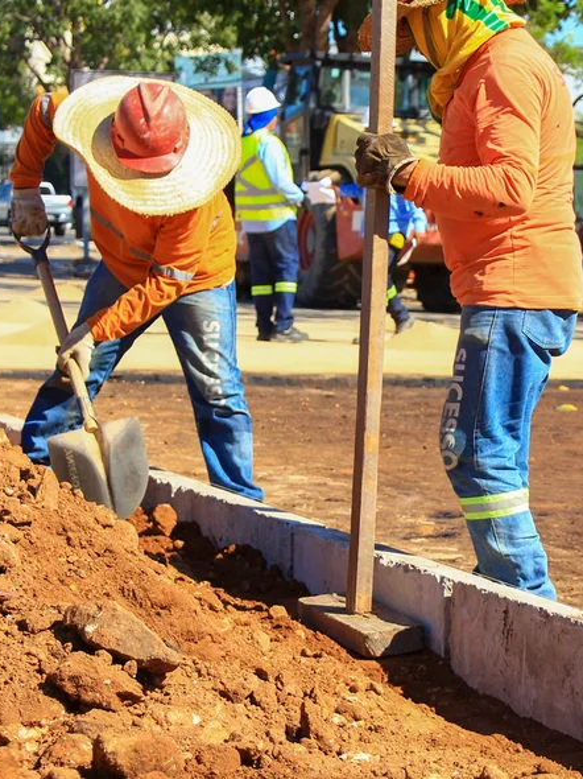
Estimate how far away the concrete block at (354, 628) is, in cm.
456.1
